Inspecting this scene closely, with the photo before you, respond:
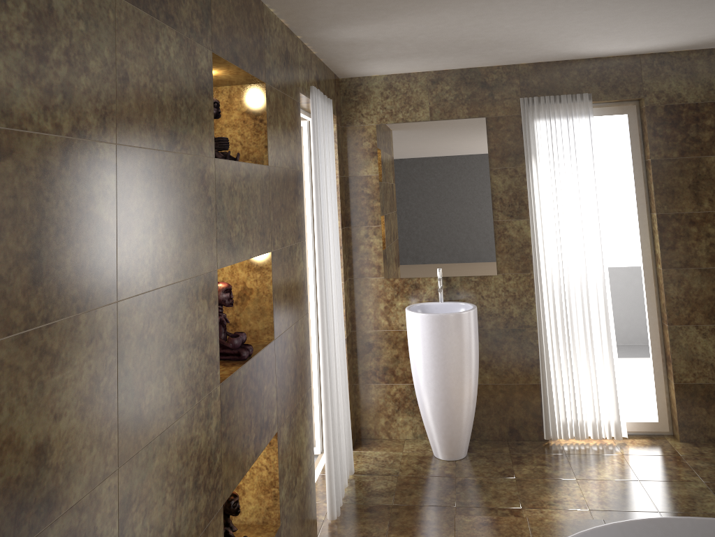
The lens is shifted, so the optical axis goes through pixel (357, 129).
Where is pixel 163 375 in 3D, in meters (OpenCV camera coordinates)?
(-0.50, 0.63, 1.55)

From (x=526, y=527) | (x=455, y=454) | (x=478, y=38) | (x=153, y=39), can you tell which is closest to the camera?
(x=153, y=39)

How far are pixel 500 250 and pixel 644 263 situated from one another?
0.95m

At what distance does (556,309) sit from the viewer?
3.99m

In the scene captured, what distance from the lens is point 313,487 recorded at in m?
2.93

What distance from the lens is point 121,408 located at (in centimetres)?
135

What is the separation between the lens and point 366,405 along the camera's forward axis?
4.13 meters

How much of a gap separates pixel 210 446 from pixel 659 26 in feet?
10.0

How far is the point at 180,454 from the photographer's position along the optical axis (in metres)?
1.61

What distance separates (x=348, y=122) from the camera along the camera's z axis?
14.3ft

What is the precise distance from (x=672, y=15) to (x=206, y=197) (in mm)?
2622

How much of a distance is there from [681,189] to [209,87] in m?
3.32

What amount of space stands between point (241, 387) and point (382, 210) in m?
2.26

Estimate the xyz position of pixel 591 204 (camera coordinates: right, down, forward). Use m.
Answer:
(1.56, 0.50, 4.03)

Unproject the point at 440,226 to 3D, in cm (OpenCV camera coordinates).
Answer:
(58, 67, 417)

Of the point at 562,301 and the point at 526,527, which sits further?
the point at 562,301

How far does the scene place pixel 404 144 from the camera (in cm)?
426

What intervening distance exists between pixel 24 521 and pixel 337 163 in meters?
3.15

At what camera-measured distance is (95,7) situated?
4.45 ft

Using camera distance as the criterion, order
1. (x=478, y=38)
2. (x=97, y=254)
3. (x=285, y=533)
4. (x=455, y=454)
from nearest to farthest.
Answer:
(x=97, y=254)
(x=285, y=533)
(x=478, y=38)
(x=455, y=454)

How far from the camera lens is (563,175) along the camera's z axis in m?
4.06

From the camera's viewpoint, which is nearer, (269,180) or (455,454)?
(269,180)
